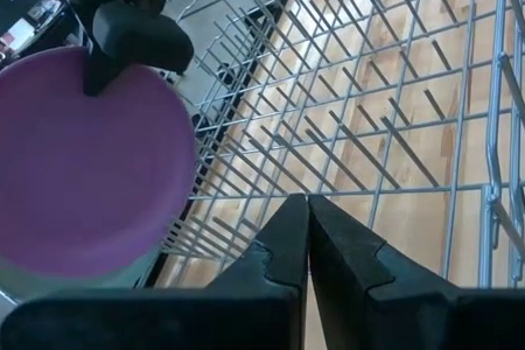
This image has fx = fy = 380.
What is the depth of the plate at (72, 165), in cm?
32.8
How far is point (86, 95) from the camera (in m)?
0.336
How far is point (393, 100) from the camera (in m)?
0.393
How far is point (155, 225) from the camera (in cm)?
36.3
